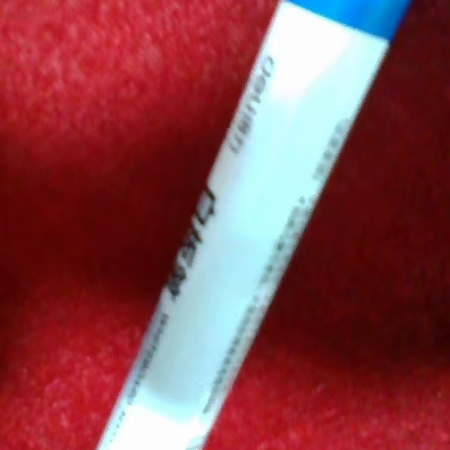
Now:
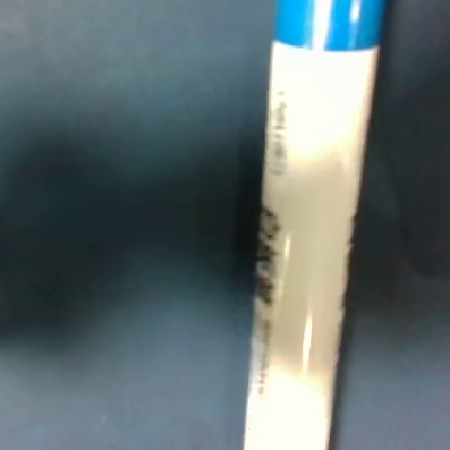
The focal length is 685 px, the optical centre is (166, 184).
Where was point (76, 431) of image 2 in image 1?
out of view
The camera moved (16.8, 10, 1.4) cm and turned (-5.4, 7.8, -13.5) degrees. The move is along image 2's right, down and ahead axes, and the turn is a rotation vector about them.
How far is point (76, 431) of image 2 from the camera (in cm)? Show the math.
Match in image 1: out of view, so can't triangulate
Depth by eye ≈ 14.4 cm
